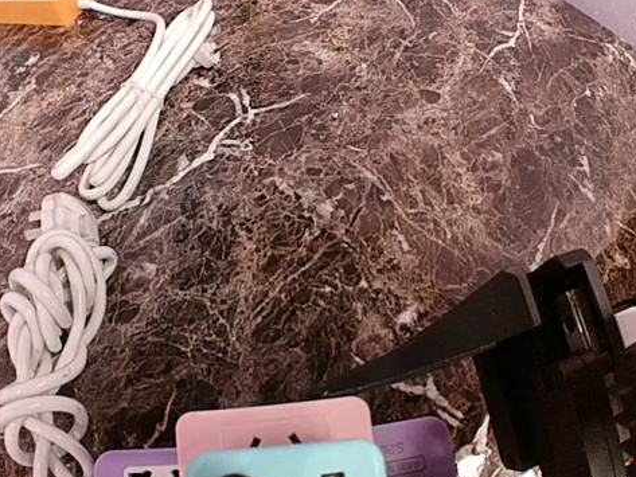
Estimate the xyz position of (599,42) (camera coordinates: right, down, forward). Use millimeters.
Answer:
(311, -219, 415)

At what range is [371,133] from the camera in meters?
0.31

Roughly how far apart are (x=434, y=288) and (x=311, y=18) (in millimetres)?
251

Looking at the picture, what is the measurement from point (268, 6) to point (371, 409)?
333 mm

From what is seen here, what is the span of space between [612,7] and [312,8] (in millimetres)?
412

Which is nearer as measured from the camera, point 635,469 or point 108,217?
point 635,469

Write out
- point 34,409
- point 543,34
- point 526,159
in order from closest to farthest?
point 34,409 < point 526,159 < point 543,34

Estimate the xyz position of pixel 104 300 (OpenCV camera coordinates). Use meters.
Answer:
(-0.112, 0.032, 0.223)

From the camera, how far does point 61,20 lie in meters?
0.34

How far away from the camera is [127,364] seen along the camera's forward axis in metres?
0.23

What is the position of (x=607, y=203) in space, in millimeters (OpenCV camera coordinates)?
(224, -30, 310)

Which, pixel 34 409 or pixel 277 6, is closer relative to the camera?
pixel 34 409

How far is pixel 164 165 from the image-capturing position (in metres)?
0.28

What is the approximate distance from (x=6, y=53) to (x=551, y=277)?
443mm

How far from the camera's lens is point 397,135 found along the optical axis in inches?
12.32

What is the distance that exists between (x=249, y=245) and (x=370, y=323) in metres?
0.08

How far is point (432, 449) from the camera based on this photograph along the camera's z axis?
16.0cm

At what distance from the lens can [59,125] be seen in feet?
0.96

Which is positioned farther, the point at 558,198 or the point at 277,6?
the point at 277,6

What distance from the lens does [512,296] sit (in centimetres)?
12.7

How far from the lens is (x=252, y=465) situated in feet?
0.26

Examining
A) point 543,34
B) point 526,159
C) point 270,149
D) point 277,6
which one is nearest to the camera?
point 270,149

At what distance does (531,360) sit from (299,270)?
0.14m
